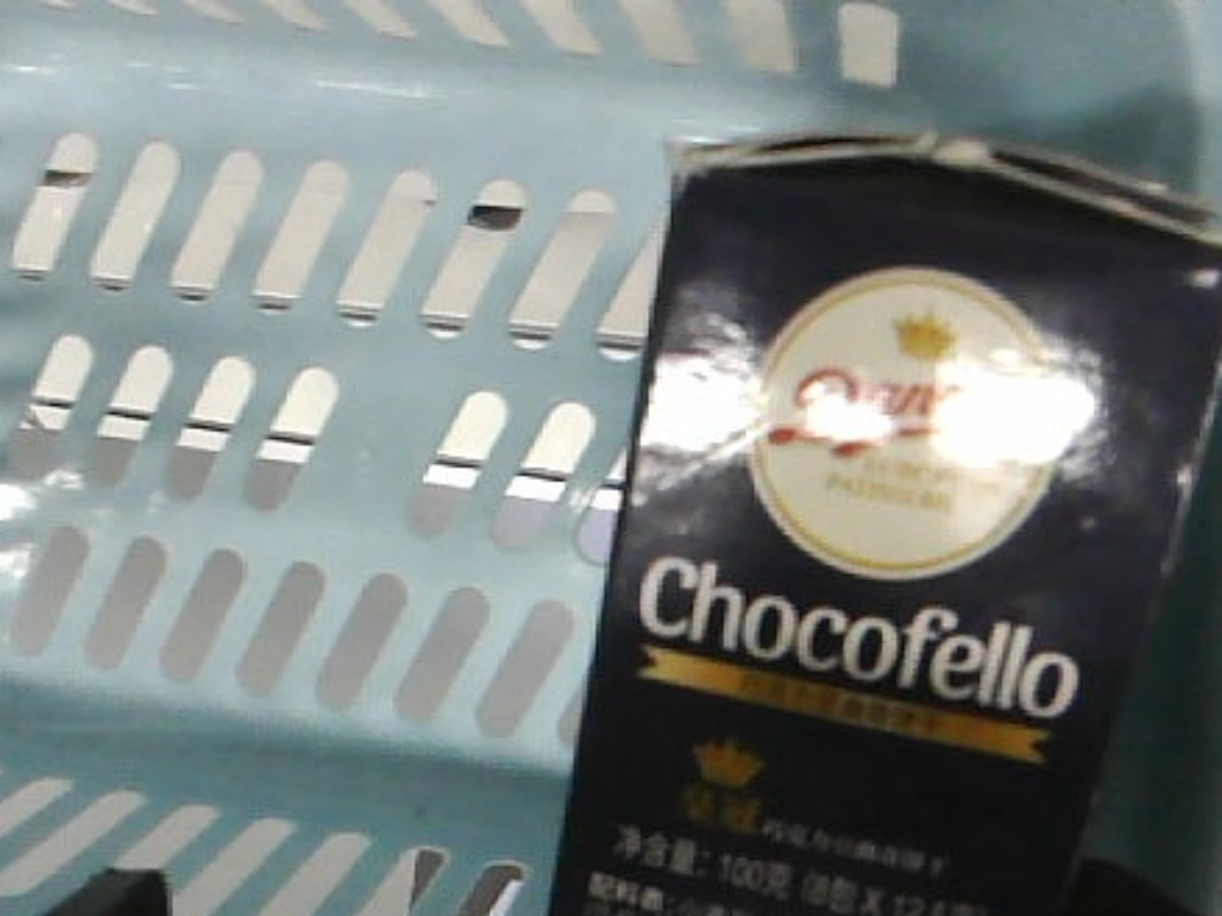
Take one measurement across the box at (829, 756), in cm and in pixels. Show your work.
Real span ≈ 3.9 cm
Edge pixels: (583, 713), (1090, 802)
Span in the image = sqrt((1090 - 583)^2 + (802 - 713)^2) = 515 px
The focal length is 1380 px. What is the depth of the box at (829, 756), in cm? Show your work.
Distance = focal length * real span / span in the image = 1380 * 3.9 / 515 = 10.5 cm
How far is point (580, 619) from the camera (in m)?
0.29
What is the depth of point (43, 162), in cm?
29.2
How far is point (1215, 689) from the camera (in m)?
0.12
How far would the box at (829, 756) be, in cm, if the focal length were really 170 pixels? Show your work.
Distance = focal length * real span / span in the image = 170 * 3.9 / 515 = 1.3 cm
